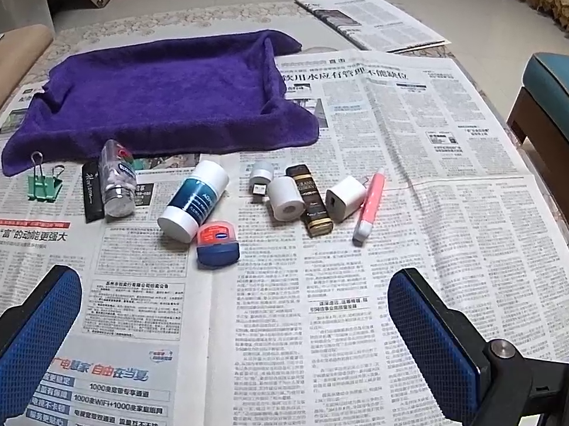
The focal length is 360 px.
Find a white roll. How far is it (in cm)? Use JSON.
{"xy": [287, 206], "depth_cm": 31.1}
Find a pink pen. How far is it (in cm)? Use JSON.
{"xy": [366, 222], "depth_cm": 29.7}
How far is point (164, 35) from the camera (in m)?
0.627
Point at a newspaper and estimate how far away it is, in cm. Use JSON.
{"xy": [271, 372], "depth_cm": 23.2}
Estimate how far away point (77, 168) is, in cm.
39.9
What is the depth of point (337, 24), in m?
0.589
